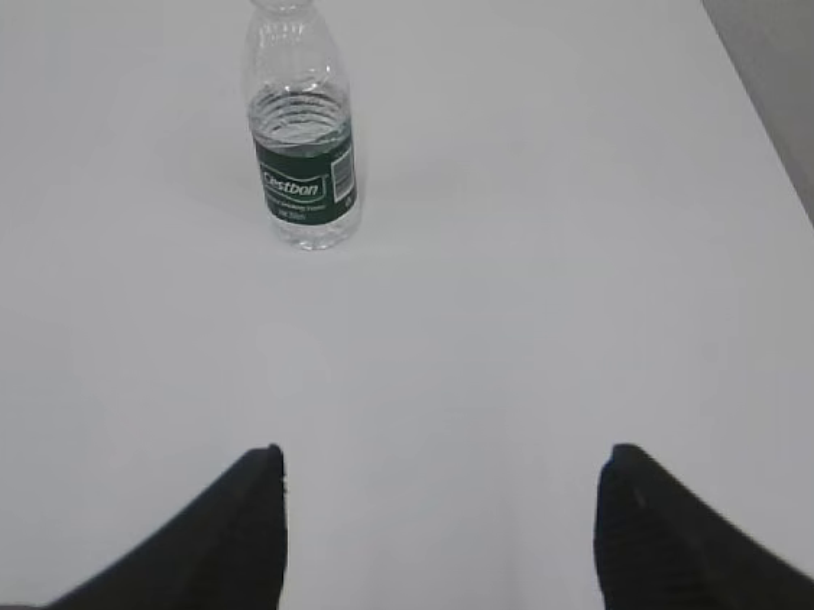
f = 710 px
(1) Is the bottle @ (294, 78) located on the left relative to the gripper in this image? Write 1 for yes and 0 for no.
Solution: 1
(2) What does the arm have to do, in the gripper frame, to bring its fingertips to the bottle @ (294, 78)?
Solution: left by 7.0 cm; up by 3.4 cm; forward by 29.8 cm
